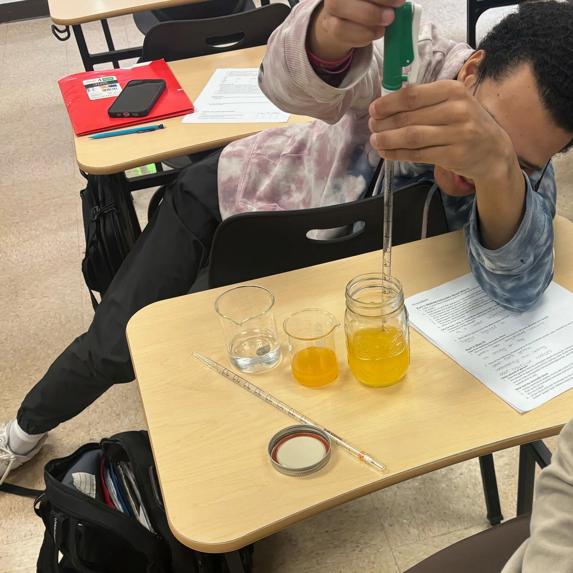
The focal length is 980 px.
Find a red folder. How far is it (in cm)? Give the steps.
Position in the image: (106, 91)
Edges: (65, 102), (183, 90)
Size in pixels = √((183 - 65)² + (102 - 90)²) = 119 px
Physical size ≈ 23.0 cm
Distance from the camera = focal length × physical size / size in pixels = 980 × 23.0 / 119 = 189.4 cm
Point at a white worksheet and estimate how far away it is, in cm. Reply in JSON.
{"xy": [519, 338], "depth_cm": 125.7}
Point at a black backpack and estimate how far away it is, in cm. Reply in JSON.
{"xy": [138, 565], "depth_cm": 146.9}
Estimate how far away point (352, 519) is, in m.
1.811
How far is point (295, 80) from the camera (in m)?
1.332
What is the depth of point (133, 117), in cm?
182.1
